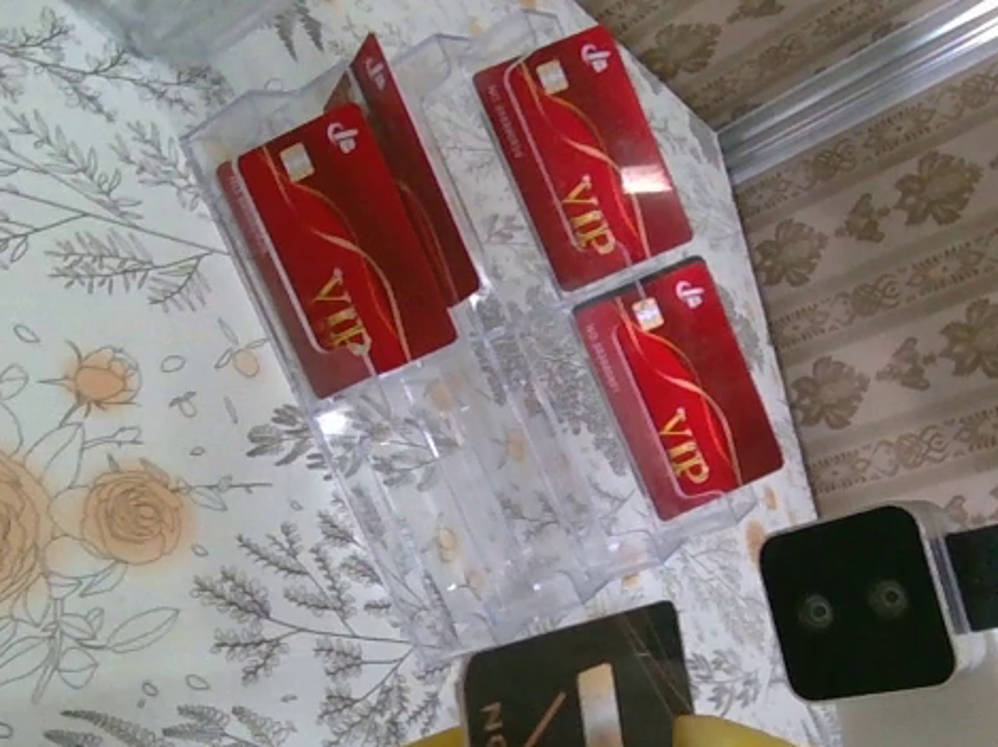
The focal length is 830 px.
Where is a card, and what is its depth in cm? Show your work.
Location: (567, 120)
Edges: (539, 50), (628, 266)
Span in pixels = sqrt((628 - 539)^2 + (266 - 50)^2) = 234 px
True span: about 8.5 cm
Distance from the camera = focal length * true span / span in pixels = 830 * 8.5 / 234 = 30.1 cm
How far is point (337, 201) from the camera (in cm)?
27.4
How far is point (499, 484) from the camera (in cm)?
33.5
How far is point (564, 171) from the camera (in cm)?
30.5
